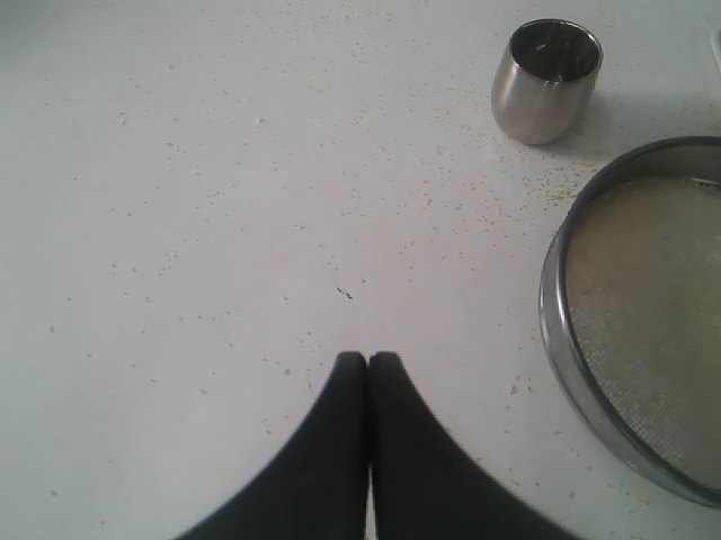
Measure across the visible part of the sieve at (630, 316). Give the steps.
True size ≈ 20.1 cm
Edge pixels: (630, 152), (630, 465)
Size in the image = 465 - 152 = 313 px
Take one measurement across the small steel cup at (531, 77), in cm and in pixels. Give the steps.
True size ≈ 7.0 cm
Edge pixels: (499, 65), (589, 98)
Size in the image = sqrt((589 - 499)^2 + (98 - 65)^2) = 96 px
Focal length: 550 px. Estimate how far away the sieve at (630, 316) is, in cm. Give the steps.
Distance from the camera = focal length * true size / size in the image = 550 * 20.1 / 313 = 35.3 cm
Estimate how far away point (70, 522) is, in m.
0.333
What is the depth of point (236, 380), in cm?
37.1
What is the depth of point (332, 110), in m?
0.487
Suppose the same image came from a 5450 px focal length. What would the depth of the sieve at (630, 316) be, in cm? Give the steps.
Distance from the camera = focal length * true size / size in the image = 5450 * 20.1 / 313 = 350.0 cm
